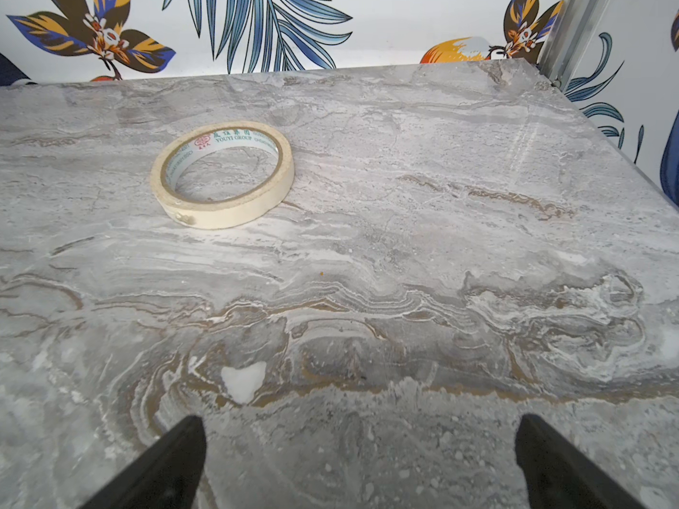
Prompt: Along the approach direction, how far must the gripper still advance to reach the tape roll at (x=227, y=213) in cm?
Response: 13 cm

Prompt: need to line up on the tape roll, how much each way
(in cm)
Response: left by 9 cm, up by 2 cm

